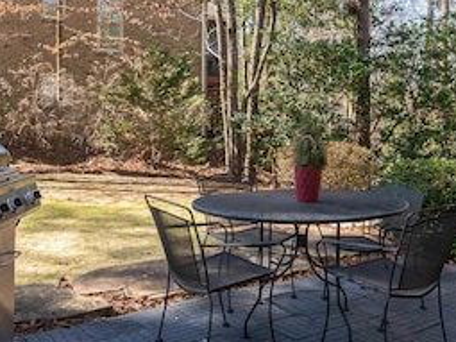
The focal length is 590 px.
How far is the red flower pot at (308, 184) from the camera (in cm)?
407.8
